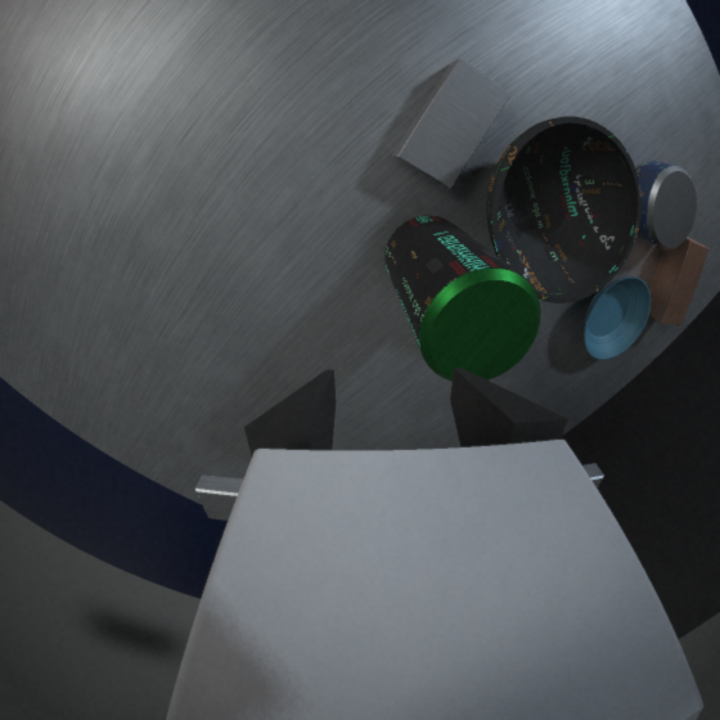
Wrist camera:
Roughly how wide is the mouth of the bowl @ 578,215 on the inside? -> Roughly 13 cm
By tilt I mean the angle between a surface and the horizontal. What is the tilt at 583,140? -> Roughly 61 degrees
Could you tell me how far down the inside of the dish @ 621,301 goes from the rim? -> Roughly 2 cm
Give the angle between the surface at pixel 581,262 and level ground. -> Roughly 58 degrees
